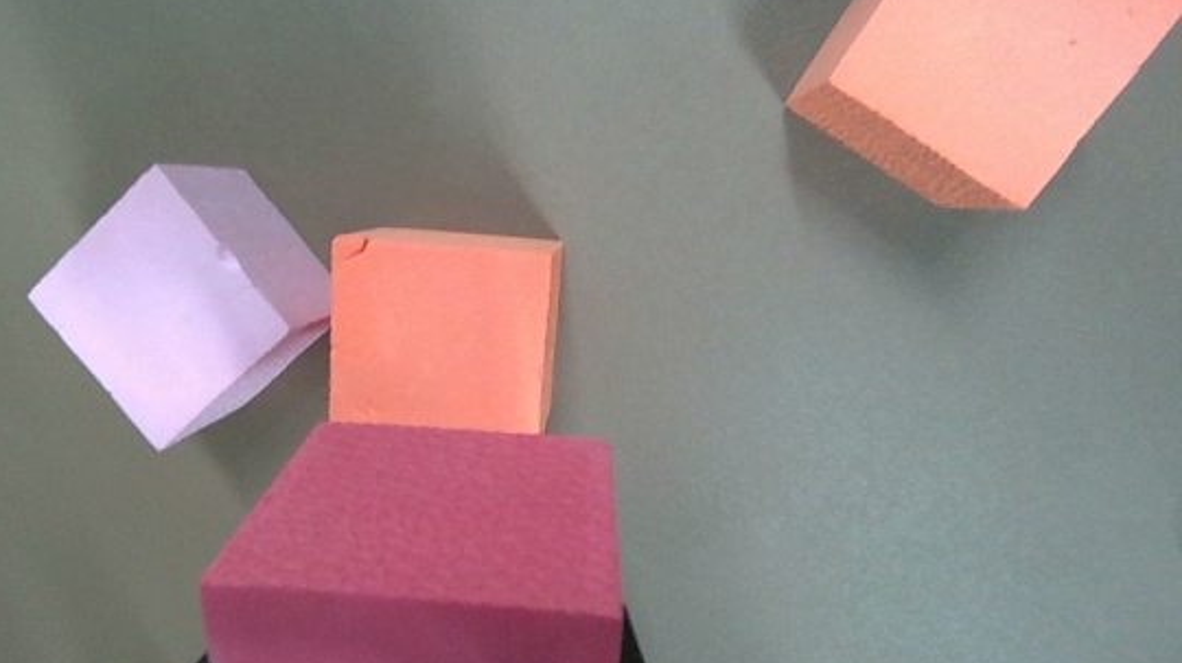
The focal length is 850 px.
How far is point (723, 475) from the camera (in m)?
0.292
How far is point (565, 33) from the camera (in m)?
0.273
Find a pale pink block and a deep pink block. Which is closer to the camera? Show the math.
Pale pink block: pixel (176, 303), depth ≈ 24.6 cm
Deep pink block: pixel (416, 657), depth ≈ 11.7 cm
Comparison: 11.7 < 24.6
Closer to the camera: deep pink block
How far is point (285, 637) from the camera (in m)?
0.118
